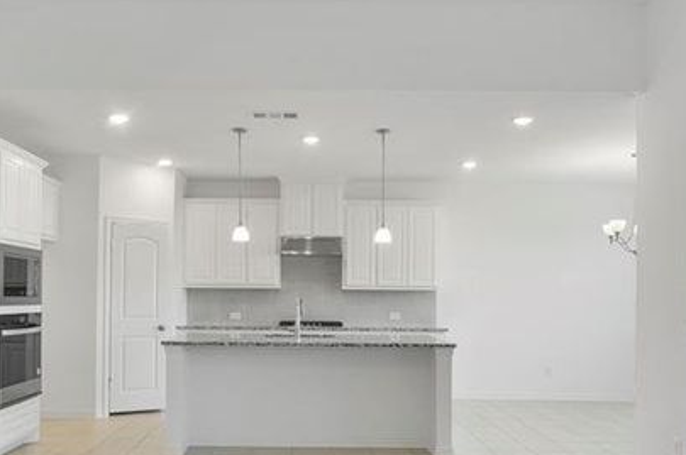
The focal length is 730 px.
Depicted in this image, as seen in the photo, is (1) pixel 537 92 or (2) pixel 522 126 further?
(2) pixel 522 126

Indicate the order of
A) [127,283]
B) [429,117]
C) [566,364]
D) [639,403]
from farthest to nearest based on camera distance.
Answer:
[566,364] → [127,283] → [429,117] → [639,403]

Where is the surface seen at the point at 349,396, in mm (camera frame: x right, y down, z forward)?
(46, 1336, 5638)

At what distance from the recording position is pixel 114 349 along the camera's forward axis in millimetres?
7174

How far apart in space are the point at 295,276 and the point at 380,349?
3.32 m

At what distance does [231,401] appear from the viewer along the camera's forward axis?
18.5 ft

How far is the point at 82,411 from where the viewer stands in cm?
698

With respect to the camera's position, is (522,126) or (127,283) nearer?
(522,126)

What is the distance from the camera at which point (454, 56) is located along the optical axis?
4.91m

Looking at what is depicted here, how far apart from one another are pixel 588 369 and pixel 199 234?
16.0 feet

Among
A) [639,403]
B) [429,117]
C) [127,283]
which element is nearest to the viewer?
[639,403]

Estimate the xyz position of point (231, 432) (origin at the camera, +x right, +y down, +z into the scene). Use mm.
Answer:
(-888, 1627, 5614)

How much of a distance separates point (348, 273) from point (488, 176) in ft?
6.47

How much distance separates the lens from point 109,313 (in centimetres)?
720

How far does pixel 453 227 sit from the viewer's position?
8.98 metres

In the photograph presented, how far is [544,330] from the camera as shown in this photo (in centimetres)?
888

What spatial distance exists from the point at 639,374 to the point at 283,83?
118 inches

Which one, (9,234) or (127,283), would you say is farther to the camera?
(127,283)

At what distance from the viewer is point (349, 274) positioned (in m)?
8.47

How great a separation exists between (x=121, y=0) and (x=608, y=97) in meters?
3.26

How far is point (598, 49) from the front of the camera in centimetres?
495

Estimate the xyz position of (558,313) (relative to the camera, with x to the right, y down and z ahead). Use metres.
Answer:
(2.57, 1.07, 8.92)

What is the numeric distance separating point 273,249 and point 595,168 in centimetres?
363
